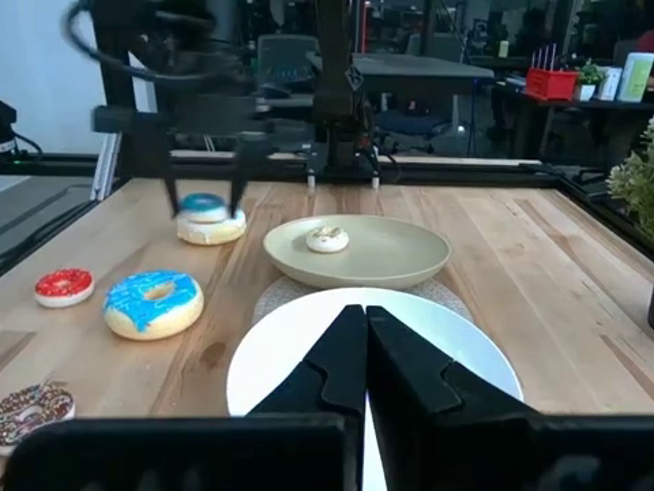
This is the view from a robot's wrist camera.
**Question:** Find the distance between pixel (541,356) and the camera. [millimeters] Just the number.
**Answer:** 361

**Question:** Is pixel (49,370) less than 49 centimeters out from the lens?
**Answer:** yes

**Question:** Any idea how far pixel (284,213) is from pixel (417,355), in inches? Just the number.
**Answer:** 22.3

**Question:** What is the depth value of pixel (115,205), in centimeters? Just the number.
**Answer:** 64.7

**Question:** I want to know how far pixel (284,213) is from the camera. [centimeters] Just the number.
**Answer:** 63.4

